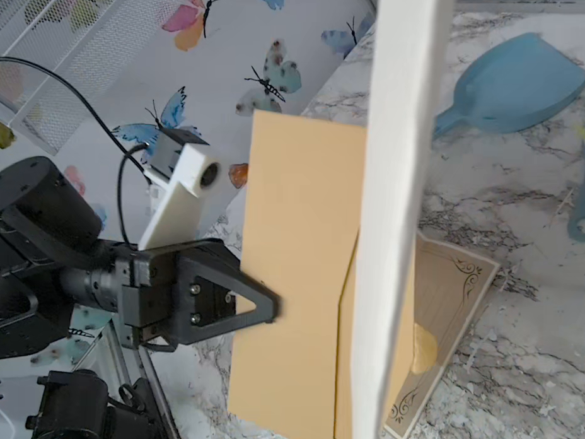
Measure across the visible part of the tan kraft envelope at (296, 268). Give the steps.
Real size ~ 20.9 cm
Edge pixels: (288, 437), (304, 118)
Size in the image = sqrt((304 - 288)**2 + (437 - 118)**2) = 319 px
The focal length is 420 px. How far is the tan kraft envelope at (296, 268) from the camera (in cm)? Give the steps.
Distance from the camera = focal length * real size / size in the image = 420 * 20.9 / 319 = 27.5 cm
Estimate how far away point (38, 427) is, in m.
0.44
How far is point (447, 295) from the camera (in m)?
0.43
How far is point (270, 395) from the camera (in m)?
0.31
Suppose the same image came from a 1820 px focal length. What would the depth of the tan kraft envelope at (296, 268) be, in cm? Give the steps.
Distance from the camera = focal length * real size / size in the image = 1820 * 20.9 / 319 = 119.2 cm
